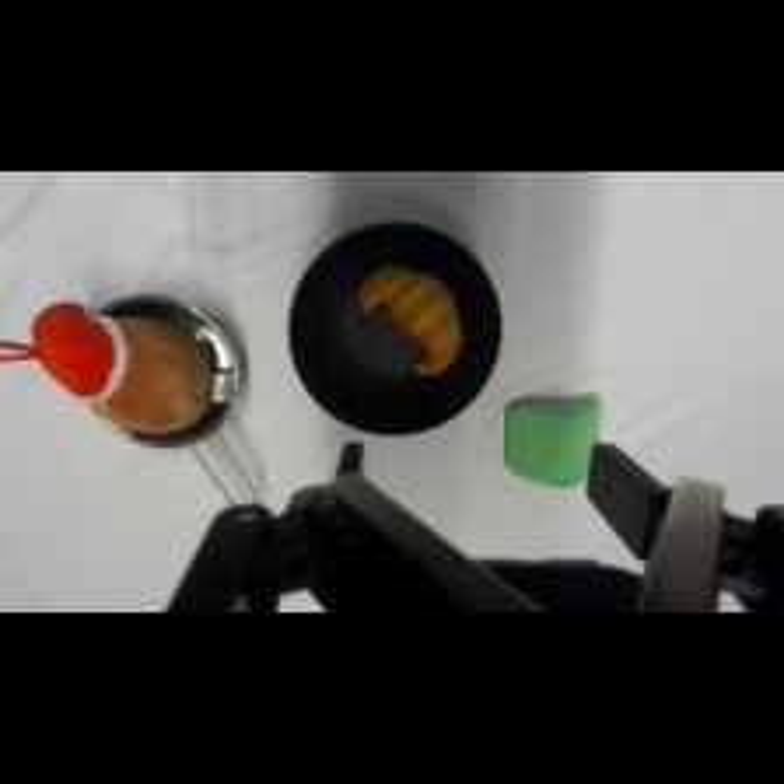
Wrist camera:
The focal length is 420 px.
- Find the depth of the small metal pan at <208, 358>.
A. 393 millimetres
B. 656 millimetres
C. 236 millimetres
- A
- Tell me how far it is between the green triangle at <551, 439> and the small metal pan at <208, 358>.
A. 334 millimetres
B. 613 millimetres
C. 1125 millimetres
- A
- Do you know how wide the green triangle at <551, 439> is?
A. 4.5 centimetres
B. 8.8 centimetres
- B
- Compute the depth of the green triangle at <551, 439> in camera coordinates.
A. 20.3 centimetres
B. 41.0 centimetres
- B
